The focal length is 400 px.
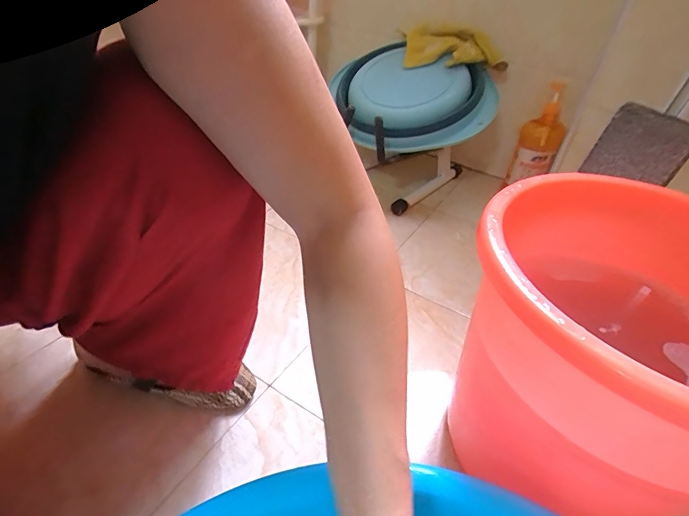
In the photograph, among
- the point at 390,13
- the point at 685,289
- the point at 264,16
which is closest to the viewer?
the point at 264,16

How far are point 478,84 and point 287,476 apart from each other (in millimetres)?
859

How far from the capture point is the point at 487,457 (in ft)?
1.36

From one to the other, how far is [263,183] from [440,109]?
75.7 cm

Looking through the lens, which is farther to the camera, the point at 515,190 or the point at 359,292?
the point at 515,190

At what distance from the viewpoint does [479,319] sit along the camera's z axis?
38.9 centimetres

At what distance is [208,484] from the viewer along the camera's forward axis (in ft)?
1.48

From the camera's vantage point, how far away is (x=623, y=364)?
0.24 metres

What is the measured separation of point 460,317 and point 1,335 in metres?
0.69

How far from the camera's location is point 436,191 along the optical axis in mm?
1017

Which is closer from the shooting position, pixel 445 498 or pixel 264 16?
pixel 264 16

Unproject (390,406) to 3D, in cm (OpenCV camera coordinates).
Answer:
(2.9, 9.3, 25.2)

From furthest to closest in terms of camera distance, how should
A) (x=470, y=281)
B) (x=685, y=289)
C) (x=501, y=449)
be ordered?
(x=470, y=281) > (x=685, y=289) > (x=501, y=449)

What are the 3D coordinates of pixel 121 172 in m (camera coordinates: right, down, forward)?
(-0.122, -0.047, 0.220)

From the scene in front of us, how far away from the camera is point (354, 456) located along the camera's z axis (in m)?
0.25

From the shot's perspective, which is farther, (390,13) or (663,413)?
(390,13)

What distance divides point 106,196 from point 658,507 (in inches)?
17.32

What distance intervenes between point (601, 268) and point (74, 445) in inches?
26.27

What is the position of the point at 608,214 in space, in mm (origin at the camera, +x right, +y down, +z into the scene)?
(299, -49, 454)

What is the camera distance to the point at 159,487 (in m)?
0.45

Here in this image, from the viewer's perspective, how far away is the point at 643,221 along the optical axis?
0.45m

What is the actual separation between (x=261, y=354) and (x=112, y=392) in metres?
0.20

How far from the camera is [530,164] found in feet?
3.16
